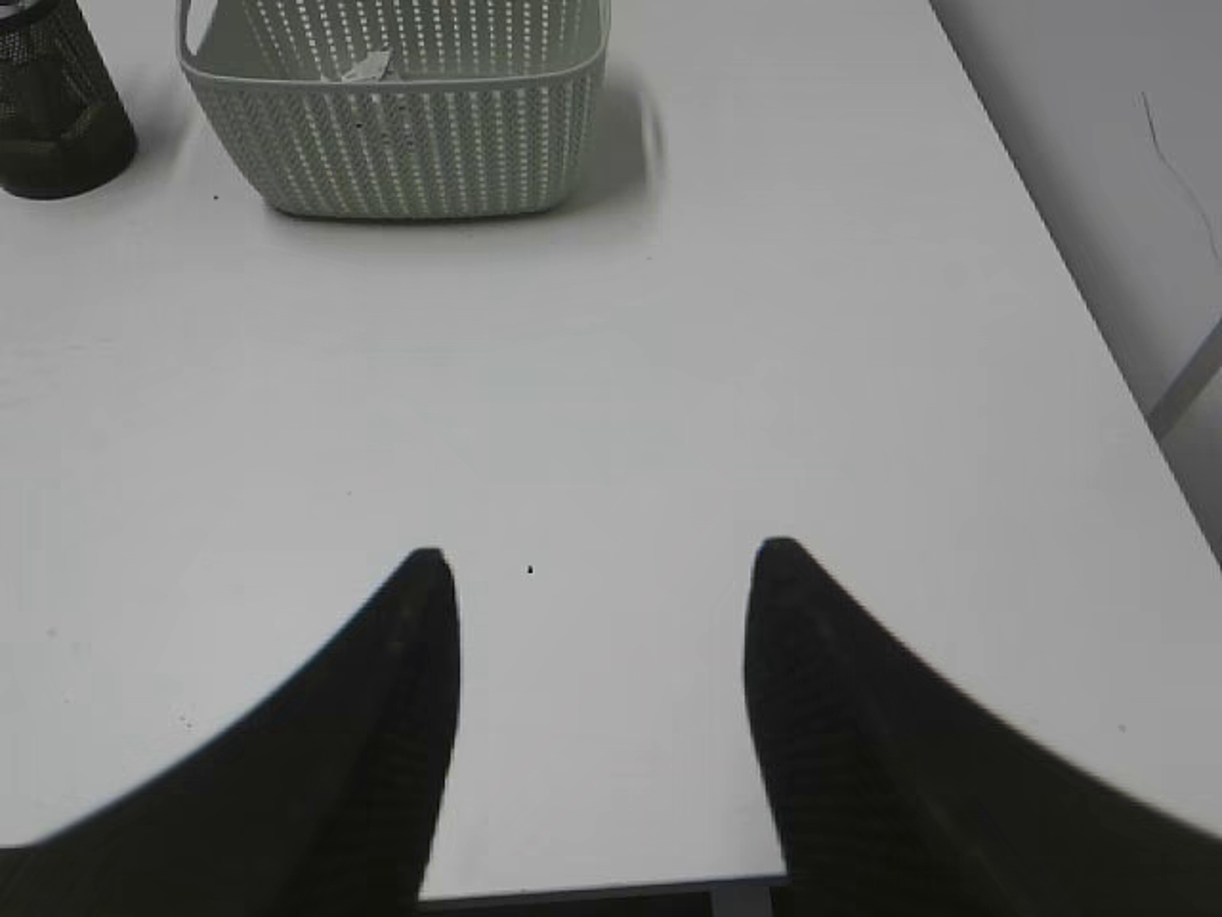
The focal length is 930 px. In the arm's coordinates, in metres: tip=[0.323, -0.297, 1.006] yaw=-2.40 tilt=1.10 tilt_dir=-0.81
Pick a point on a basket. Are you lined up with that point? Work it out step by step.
Basket: at (358, 109)
Spot straight below the gripper: below the picture
Offset right in the picture ≈ -0.112 m
Offset up in the picture ≈ 0.328 m
Picture right, in the arm's axes = (cos(yaw), sin(yaw)) = (cos(-2.40), sin(-2.40)) = (-0.737, -0.675)
Picture up, in the arm's axes = (-sin(yaw), cos(yaw)) = (0.675, -0.737)
Move = offset right × picture right + offset up × picture up = -0.112 × (-0.737, -0.675) + 0.328 × (0.675, -0.737) = (0.304, -0.166) m
New position = tip + move = (0.323, -0.297) + (0.304, -0.166) = (0.627, -0.463) m
Distance to move = √(0.304² + (-0.166)²) = 0.346 m
Lined up (within 0.02 m)? 0.346 ≥ 0.02, so no
